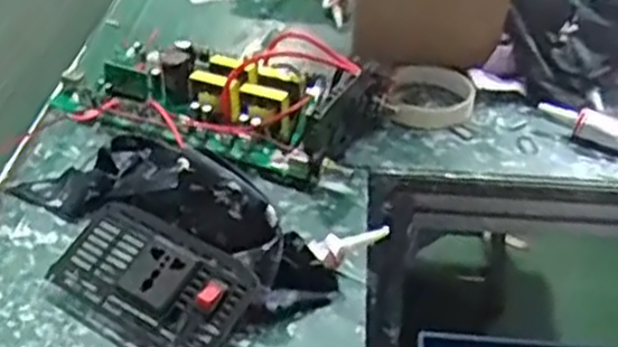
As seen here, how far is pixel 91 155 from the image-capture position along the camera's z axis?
0.66 metres

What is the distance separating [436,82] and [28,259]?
395 mm

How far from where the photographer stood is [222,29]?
2.864ft

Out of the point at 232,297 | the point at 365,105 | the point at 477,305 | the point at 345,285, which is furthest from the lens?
the point at 477,305

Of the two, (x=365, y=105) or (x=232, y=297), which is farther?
(x=365, y=105)

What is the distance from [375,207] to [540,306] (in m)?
1.09

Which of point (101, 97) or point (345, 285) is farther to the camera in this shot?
point (101, 97)

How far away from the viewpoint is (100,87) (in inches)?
28.22

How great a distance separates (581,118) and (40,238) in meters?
0.44

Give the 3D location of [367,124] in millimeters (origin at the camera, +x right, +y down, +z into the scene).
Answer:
(49, -41, 692)

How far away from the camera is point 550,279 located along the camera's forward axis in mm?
1647

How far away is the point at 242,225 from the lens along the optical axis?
521 mm

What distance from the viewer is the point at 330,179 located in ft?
2.09

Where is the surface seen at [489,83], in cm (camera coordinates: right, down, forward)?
(16.4, -8.2, 75.0)

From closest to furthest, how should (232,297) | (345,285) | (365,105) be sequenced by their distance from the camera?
(232,297) → (345,285) → (365,105)

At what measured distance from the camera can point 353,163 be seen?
2.192 ft

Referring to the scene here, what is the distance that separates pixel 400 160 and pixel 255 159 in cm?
11.8

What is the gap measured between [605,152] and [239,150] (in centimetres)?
30.0

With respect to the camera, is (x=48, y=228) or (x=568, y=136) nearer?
(x=48, y=228)

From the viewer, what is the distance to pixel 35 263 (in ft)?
1.81

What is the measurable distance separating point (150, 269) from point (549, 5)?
1.484 ft

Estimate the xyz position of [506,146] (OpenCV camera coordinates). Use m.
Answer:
(0.166, -0.023, 0.693)

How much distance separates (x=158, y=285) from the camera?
0.51 metres
